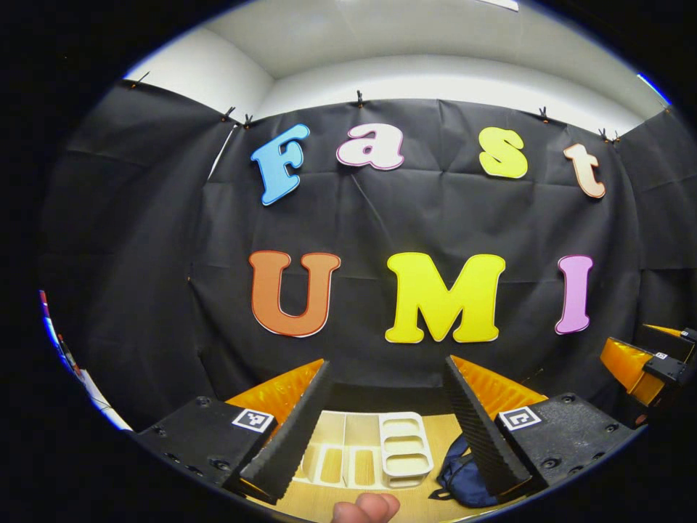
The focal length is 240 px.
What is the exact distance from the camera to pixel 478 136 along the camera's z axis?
0.602 metres

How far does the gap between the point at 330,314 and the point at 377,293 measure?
0.511 ft

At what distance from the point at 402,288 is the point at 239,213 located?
651 millimetres

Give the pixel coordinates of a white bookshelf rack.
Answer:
(378, 453)

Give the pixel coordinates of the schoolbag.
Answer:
(461, 480)

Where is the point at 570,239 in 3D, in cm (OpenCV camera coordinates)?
(69.6, -8.8, 47.4)

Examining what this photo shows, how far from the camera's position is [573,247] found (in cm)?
46.6

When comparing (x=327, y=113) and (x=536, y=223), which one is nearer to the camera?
(x=536, y=223)

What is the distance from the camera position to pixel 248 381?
2.331ft

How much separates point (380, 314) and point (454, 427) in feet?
1.610

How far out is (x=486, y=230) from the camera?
1.884ft

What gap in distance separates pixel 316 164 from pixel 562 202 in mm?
858

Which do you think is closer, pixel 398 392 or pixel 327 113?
pixel 398 392

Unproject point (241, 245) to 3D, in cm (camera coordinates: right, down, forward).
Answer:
(-38.8, -6.6, 76.3)

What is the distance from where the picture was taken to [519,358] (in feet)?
1.638

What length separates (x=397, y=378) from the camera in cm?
59.7

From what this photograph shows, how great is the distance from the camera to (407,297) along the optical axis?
61.0 cm

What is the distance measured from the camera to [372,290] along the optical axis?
0.643 metres
